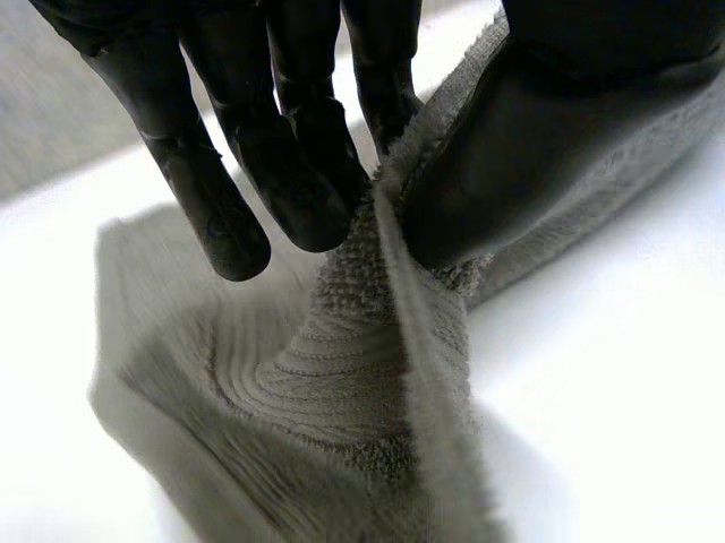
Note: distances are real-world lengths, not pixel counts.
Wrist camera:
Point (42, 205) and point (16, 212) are 3.2 cm apart.
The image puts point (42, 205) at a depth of 49.4 cm.
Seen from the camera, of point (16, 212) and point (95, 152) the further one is point (95, 152).
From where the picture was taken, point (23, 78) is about 52.5 cm away.
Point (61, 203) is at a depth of 47.9 cm.
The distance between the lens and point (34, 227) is 43.7 cm.
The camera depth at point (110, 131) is 59.7 cm.
